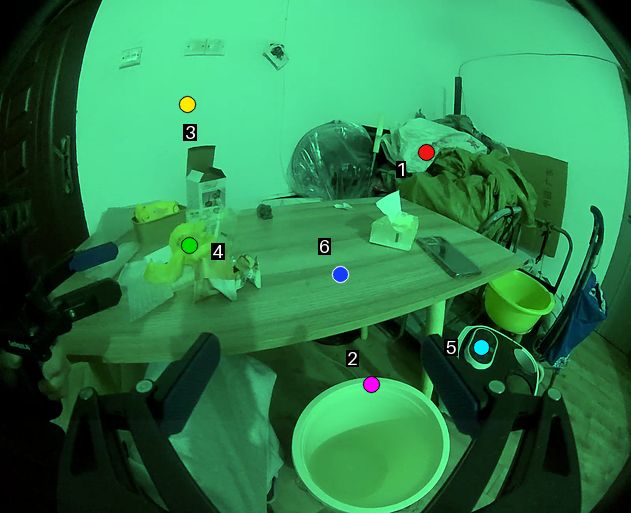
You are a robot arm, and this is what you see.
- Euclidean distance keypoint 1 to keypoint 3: 1038 mm.
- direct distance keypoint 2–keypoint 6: 195 mm.
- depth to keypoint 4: 353 mm.
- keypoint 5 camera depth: 676 mm.
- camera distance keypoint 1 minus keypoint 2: 585 mm.
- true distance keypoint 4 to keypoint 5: 916 mm.
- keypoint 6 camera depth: 406 mm.
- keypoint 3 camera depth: 657 mm.
